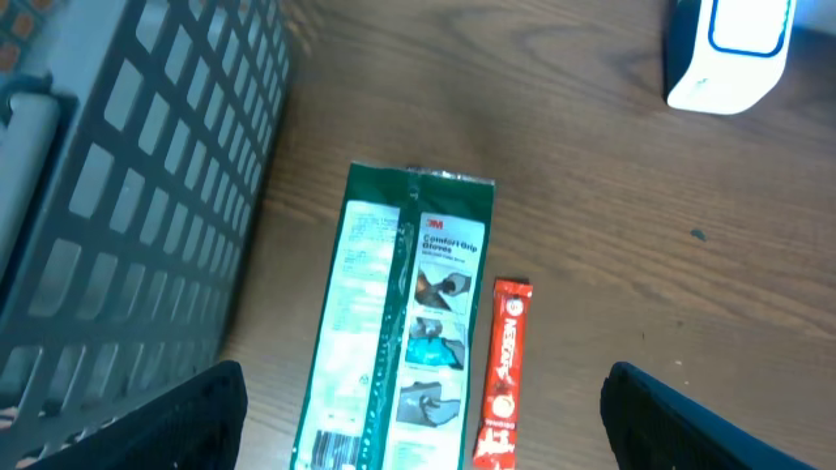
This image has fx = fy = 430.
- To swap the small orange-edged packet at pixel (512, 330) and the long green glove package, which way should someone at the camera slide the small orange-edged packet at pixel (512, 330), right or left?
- left
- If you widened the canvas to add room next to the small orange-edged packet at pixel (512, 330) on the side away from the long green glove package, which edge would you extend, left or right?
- right
